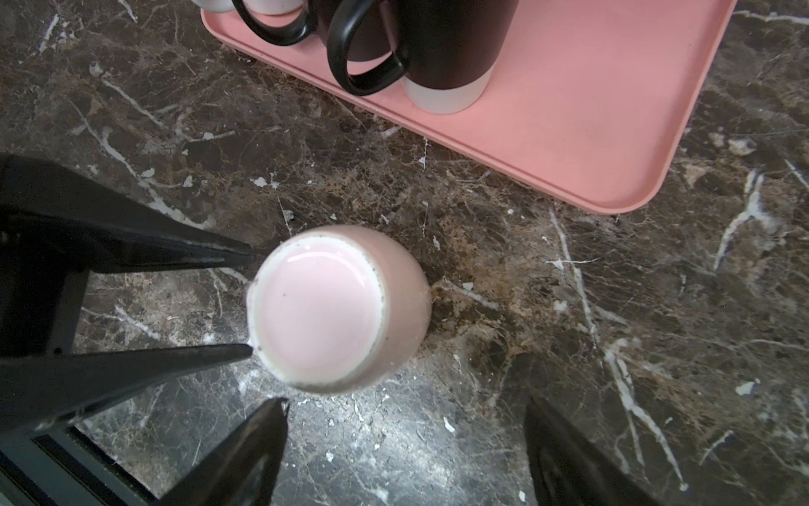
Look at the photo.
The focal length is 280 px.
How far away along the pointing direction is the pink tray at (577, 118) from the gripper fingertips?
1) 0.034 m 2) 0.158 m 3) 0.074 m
2) 0.158 m
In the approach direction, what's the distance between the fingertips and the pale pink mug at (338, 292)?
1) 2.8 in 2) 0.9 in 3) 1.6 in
2) 0.9 in
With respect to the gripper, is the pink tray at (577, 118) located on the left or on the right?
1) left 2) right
2) right
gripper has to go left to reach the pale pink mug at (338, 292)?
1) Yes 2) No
1) Yes
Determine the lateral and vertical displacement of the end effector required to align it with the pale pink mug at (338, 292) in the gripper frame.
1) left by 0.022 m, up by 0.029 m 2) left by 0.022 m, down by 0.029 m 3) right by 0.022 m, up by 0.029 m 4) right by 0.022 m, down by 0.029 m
1) left by 0.022 m, up by 0.029 m
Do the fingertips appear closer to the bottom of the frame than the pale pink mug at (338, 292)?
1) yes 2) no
1) yes
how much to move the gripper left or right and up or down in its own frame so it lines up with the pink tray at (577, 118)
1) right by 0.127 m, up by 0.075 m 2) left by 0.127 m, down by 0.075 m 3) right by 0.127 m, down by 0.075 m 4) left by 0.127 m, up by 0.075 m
1) right by 0.127 m, up by 0.075 m
